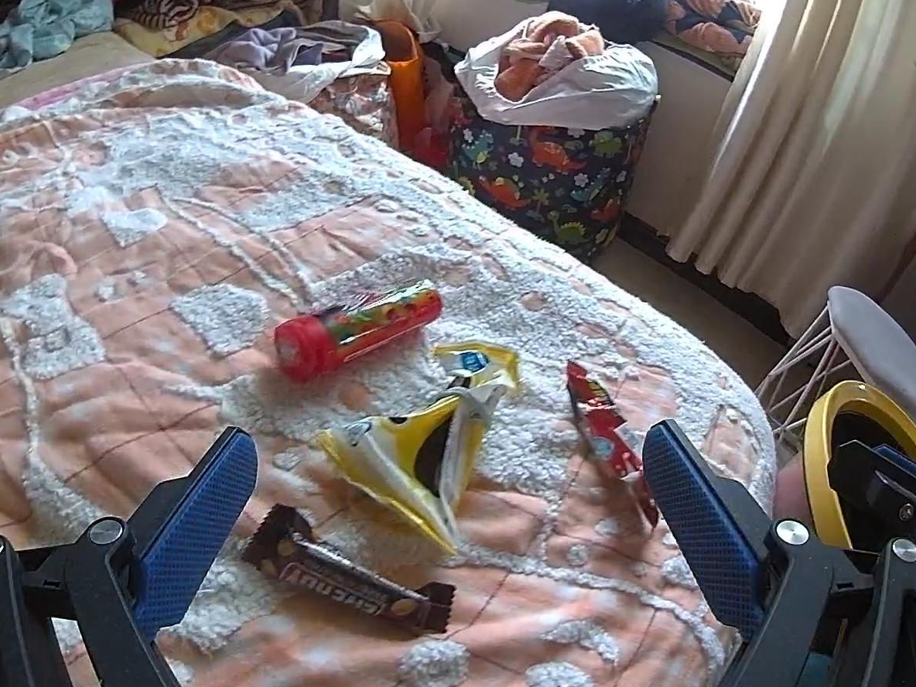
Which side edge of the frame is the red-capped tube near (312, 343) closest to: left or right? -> left
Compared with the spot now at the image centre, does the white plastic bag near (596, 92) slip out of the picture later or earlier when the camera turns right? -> later
